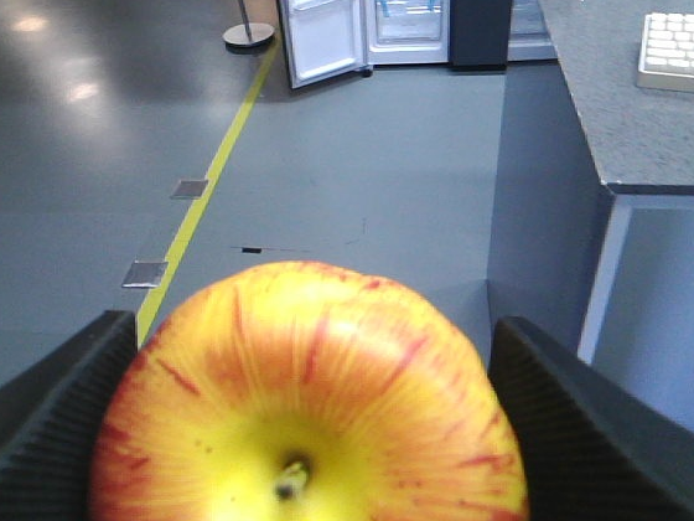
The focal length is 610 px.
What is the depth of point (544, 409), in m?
0.09
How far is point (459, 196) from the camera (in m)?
2.07
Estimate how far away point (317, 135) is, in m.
2.46
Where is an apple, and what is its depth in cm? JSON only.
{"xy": [304, 392], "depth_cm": 9.0}
